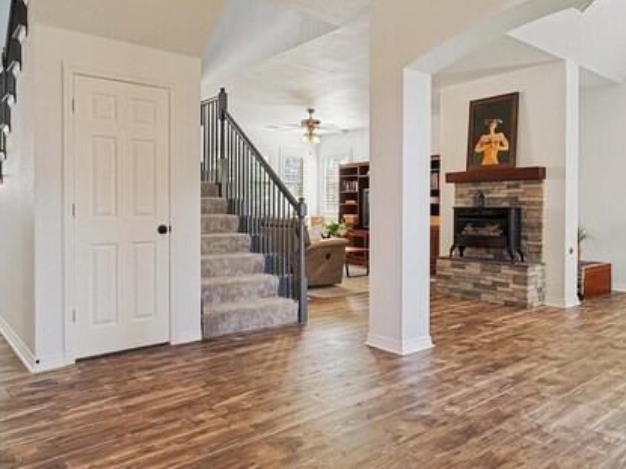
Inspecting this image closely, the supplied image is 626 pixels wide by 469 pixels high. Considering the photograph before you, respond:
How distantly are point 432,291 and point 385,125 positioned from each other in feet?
10.9

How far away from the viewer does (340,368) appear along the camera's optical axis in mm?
3407

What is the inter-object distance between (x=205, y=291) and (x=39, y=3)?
258 cm

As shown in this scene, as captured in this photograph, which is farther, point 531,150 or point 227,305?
point 531,150

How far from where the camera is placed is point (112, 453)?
2216 millimetres

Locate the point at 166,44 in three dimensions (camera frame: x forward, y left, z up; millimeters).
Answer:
(3695, 1162, 1507)

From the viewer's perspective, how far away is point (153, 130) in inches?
147

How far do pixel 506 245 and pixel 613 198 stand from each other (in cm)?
213

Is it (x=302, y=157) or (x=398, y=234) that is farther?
(x=302, y=157)

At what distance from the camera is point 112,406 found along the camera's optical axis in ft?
8.95

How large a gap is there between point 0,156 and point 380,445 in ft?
13.8

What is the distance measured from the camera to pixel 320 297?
237 inches

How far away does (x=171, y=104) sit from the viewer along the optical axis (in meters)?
3.81

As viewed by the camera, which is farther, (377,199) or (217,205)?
(217,205)

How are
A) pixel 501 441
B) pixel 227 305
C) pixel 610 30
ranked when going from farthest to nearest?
pixel 610 30
pixel 227 305
pixel 501 441

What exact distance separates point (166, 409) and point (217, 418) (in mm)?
329

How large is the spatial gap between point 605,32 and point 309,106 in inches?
168

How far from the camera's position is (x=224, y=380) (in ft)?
10.3

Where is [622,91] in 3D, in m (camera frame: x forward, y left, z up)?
(6.51, -4.14, 1.93)

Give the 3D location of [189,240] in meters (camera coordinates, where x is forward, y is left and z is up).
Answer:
(3.99, 1.04, -0.05)

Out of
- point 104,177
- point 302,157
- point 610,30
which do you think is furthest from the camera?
point 302,157

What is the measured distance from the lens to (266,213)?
518 centimetres

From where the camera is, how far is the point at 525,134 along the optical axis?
19.2 feet
